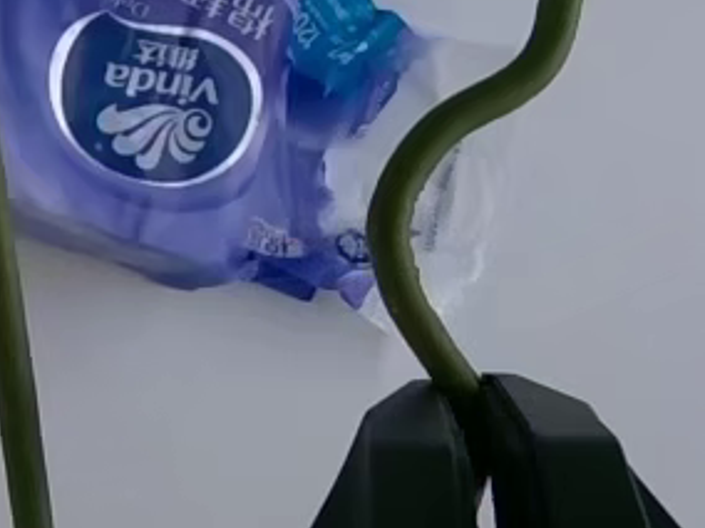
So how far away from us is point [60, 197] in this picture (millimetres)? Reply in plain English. From the lens, point [60, 197] is about 522 millimetres away.
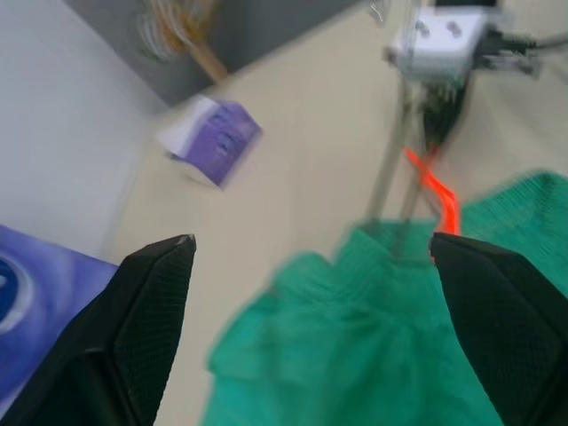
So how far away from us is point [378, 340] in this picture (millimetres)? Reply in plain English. From the lens, point [378, 340] is about 249 millimetres away.
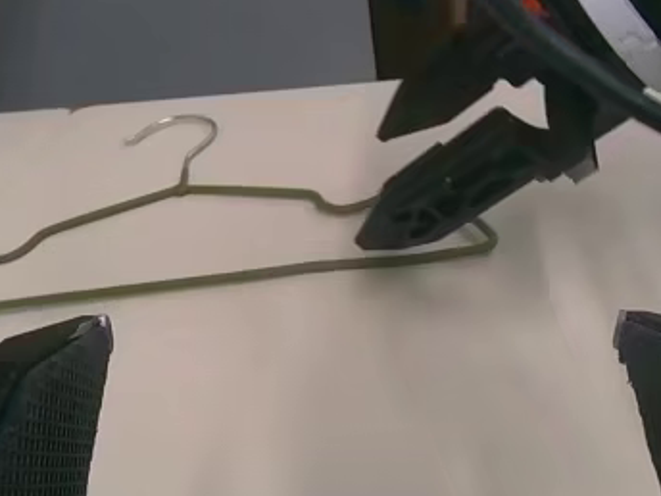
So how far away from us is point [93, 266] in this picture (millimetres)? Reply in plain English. From the lens, point [93, 266] is about 335 millimetres away.
